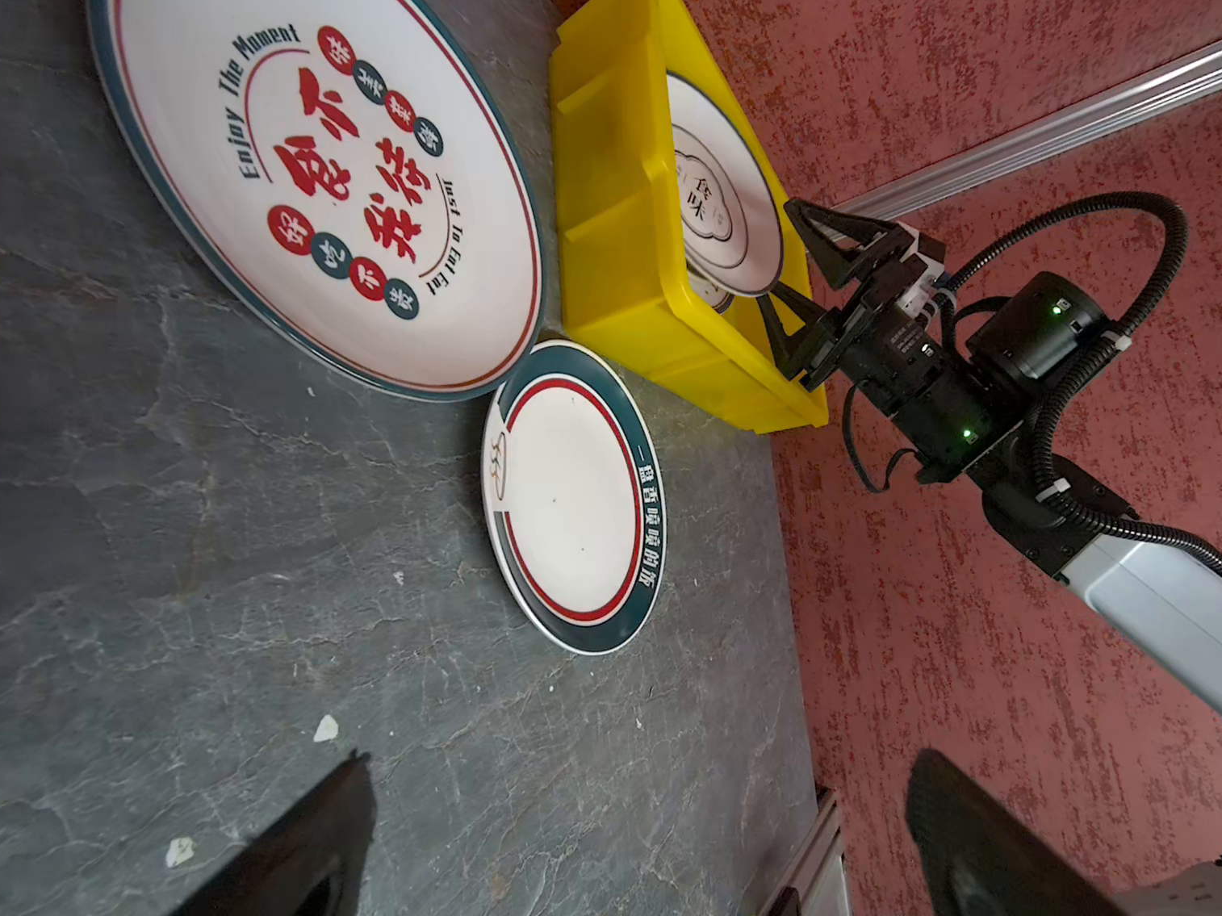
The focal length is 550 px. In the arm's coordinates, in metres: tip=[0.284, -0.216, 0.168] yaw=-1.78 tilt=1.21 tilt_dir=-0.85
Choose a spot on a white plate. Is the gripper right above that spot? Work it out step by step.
White plate: pixel (569, 462)
Going straight down, the gripper lands at: (205, 755)
Error right in the image ≈ 0.159 m
Error up in the image ≈ 0.149 m
Image right, in the arm's axes = (cos(yaw), sin(yaw)) = (cos(-1.78), sin(-1.78)) = (-0.208, -0.978)
Image up, in the arm's axes = (-sin(yaw), cos(yaw)) = (0.978, -0.208)
Move = error right × image right + error up × image up = 0.159 × (-0.208, -0.978) + 0.149 × (0.978, -0.208) = (0.113, -0.186) m
Goal = tip + move = (0.284, -0.216) + (0.113, -0.186) = (0.397, -0.402) m
Distance to move = √(0.113² + (-0.186)²) = 0.218 m
Lined up (within 0.02 m)? 0.218 ≥ 0.02, so no
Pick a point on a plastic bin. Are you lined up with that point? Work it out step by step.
Plastic bin: pixel (634, 313)
Going straight down, the gripper lands at: (205, 755)
Error right in the image ≈ 0.150 m
Error up in the image ≈ 0.229 m
Image right, in the arm's axes = (cos(yaw), sin(yaw)) = (cos(-1.78), sin(-1.78)) = (-0.208, -0.978)
Image up, in the arm's axes = (-sin(yaw), cos(yaw)) = (0.978, -0.208)
Move = error right × image right + error up × image up = 0.150 × (-0.208, -0.978) + 0.229 × (0.978, -0.208) = (0.193, -0.194) m
Goal = tip + move = (0.284, -0.216) + (0.193, -0.194) = (0.477, -0.410) m
Distance to move = √(0.193² + (-0.194)²) = 0.274 m
Lined up (within 0.02 m)? 0.274 ≥ 0.02, so no
